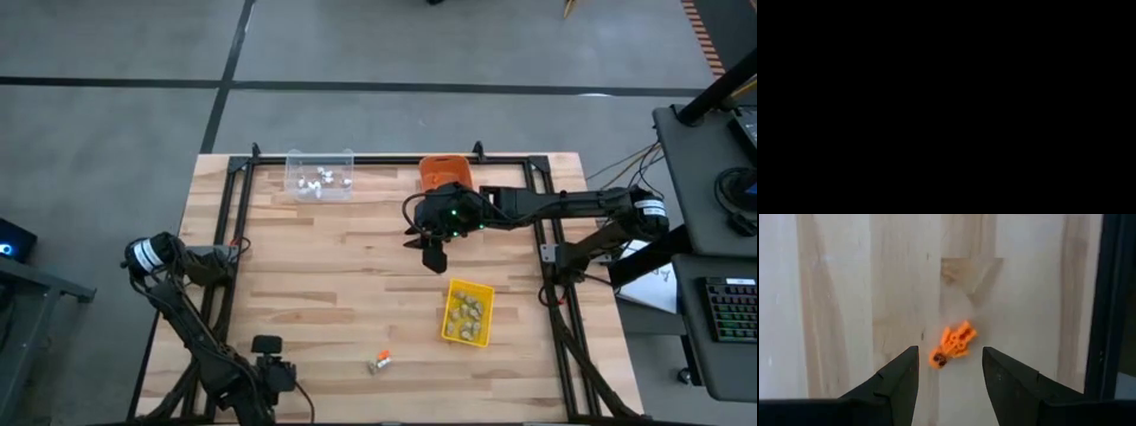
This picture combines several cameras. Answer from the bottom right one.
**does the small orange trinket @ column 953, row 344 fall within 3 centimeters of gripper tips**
yes

